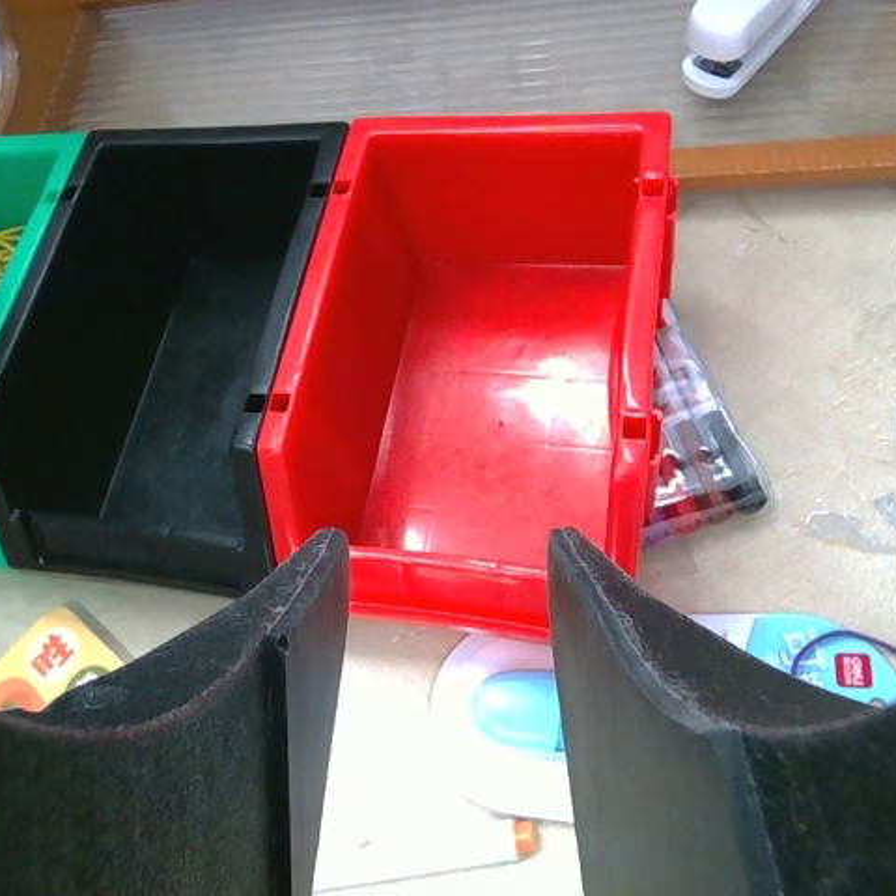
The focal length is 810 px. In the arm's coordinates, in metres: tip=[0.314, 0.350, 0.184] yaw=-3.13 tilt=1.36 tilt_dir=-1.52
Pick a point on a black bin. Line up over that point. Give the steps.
Black bin: at (112, 411)
Where the gripper would land: (525, 697)
Gap right in the image ≈ -0.175 m
Gap up in the image ≈ 0.125 m
Image right, in the arm's axes = (cos(yaw), sin(yaw)) = (cos(-3.13), sin(-3.13)) = (-1.000, -0.012)
Image up, in the arm's axes = (-sin(yaw), cos(yaw)) = (0.012, -1.000)
Move = gap right · image right + gap up · image up = -0.175 · (-1.000, -0.012) + 0.125 · (0.012, -1.000) = (0.176, -0.123) m
New position = tip + move = (0.314, 0.350) + (0.176, -0.123) = (0.490, 0.227) m
Length of the move = √(0.176² + (-0.123)²) = 0.215 m
Lined up to begin with (within 0.02 m)? 0.215 ≥ 0.02, so no
